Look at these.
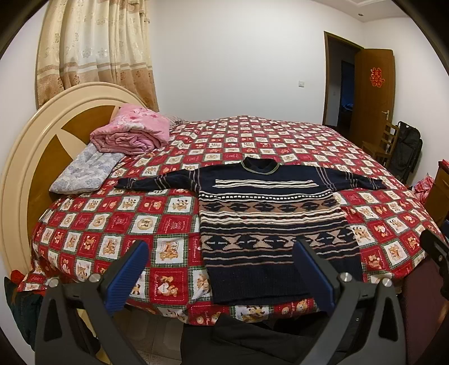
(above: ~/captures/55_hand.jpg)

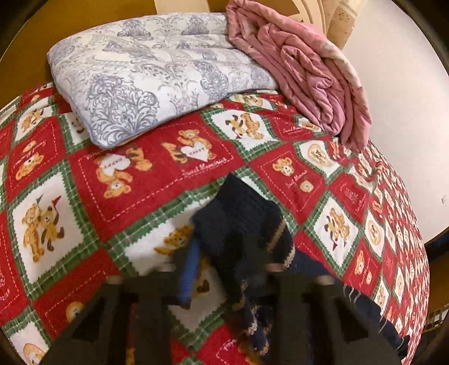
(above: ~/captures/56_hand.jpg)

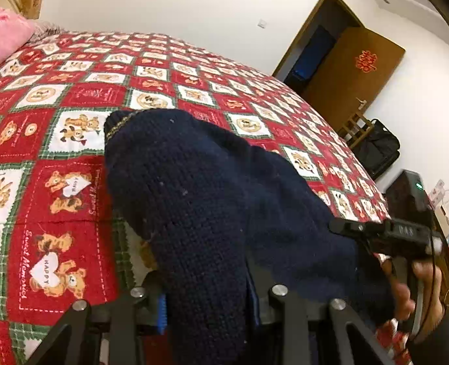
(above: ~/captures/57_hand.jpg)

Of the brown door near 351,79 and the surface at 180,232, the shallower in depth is the surface at 180,232.
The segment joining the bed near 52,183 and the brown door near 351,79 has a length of 2.905 m.
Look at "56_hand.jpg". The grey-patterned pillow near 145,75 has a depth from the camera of 0.129 m.
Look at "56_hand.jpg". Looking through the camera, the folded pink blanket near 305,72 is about 0.275 m away.
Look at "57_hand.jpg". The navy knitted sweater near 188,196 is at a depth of 0.097 m.
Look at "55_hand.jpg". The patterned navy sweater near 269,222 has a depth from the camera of 0.448 m.
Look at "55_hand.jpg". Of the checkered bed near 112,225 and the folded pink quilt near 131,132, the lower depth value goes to the checkered bed.
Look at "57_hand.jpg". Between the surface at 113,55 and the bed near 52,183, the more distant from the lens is the surface at 113,55.
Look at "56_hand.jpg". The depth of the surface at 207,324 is 0.088 m.
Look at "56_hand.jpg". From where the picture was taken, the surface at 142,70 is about 0.129 m away.
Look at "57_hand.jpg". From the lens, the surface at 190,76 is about 0.471 m away.
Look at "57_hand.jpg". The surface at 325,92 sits 2.294 m from the camera.
